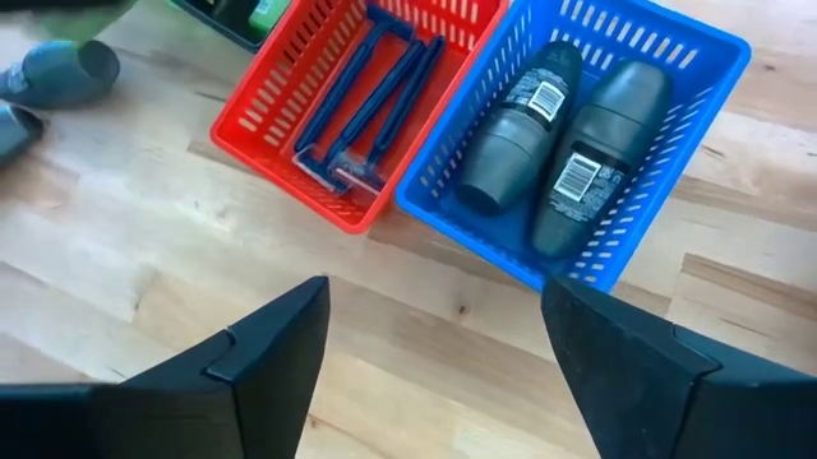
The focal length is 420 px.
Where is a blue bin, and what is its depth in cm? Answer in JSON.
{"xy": [619, 29], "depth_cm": 22.5}
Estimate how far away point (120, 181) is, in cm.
31.5
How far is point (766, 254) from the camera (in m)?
0.23
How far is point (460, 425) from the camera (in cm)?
25.1
